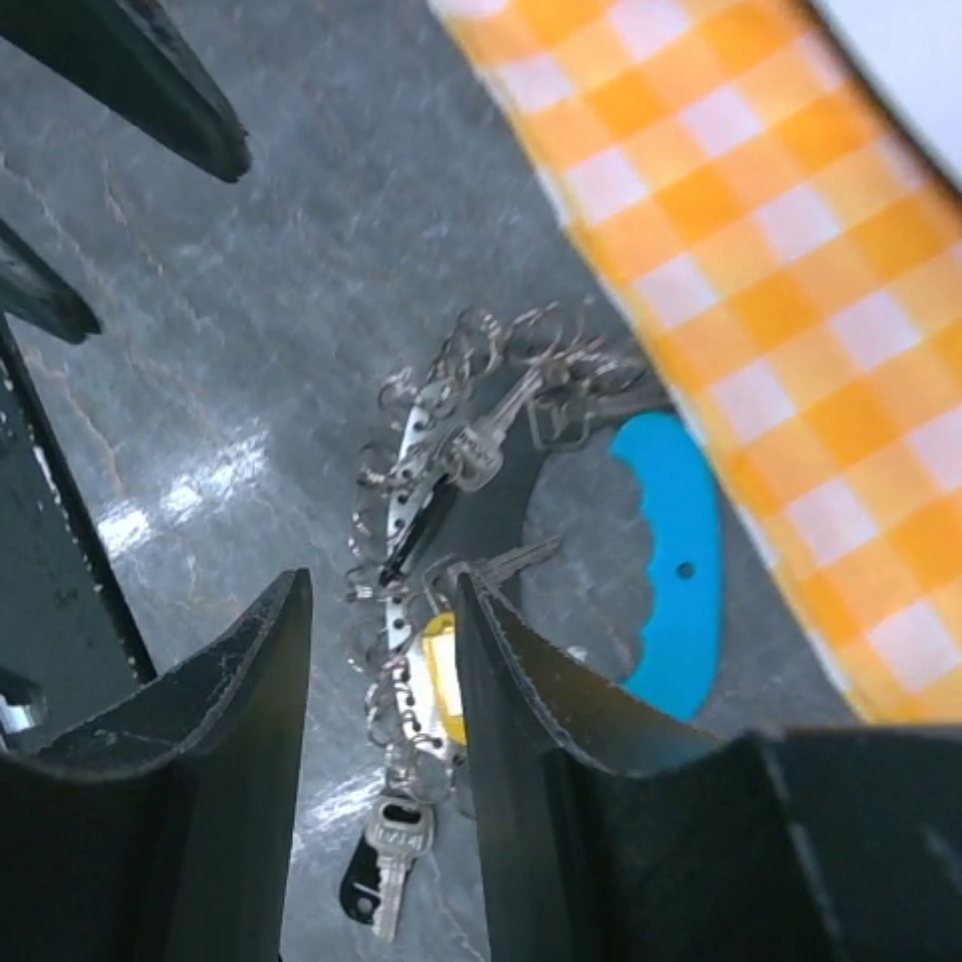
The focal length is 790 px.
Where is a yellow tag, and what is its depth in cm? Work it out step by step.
Pixel: (439, 636)
Edge pixels: (436, 616), (449, 736)
Apparent size = sqrt((449 - 436)**2 + (736 - 616)**2) = 121 px
Actual size ~ 4.5 cm
Depth = focal length * actual size / apparent size = 790 * 4.5 / 121 = 29.4 cm
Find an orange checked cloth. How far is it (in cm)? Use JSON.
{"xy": [834, 321], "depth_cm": 28.6}
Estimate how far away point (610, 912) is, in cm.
5.8
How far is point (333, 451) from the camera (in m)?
0.310
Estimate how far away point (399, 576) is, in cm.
30.1
